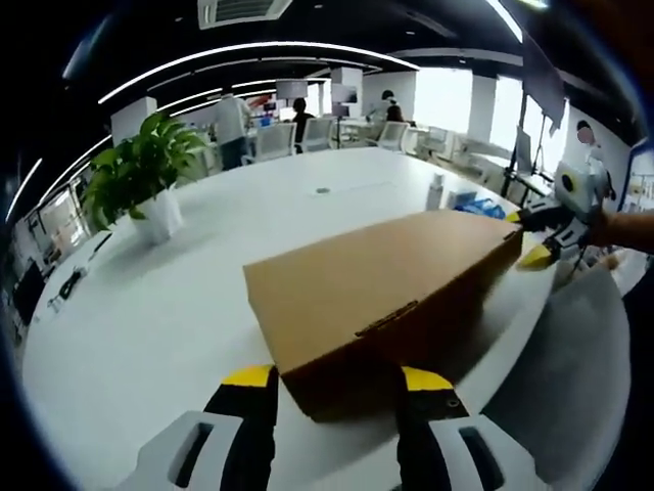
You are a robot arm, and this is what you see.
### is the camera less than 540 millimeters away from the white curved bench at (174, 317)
yep

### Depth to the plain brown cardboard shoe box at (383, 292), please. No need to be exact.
Approximately 117 millimeters.

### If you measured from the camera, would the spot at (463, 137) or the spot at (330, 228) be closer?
The closer one is the spot at (330, 228).

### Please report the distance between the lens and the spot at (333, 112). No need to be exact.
Its depth is about 2900 millimeters.

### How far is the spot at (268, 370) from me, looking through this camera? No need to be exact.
Close to 94 millimeters.

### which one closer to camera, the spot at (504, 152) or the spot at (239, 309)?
The spot at (239, 309).

